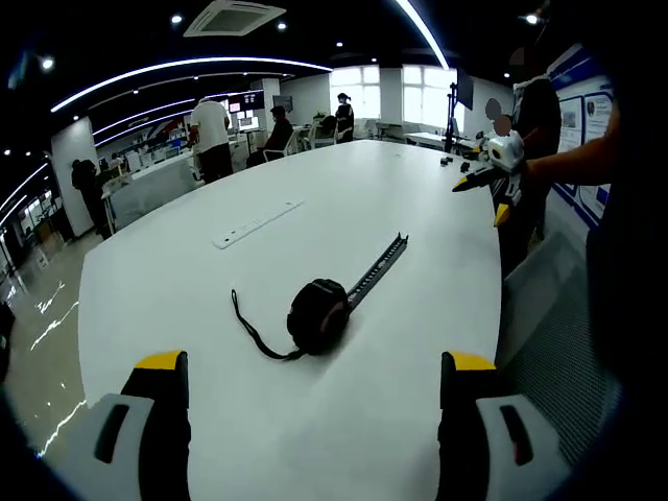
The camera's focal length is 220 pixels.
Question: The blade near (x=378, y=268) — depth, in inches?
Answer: 15 inches or so.

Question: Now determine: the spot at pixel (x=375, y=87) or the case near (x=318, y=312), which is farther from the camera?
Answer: The spot at pixel (x=375, y=87) is farther.

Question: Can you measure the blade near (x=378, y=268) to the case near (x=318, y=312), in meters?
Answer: Around 0.19 meters.

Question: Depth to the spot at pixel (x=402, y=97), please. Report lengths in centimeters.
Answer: 427 centimeters or so.

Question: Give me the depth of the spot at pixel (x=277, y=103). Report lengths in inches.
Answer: Depth: 145 inches.

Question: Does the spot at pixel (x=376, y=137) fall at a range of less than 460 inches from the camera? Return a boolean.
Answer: true

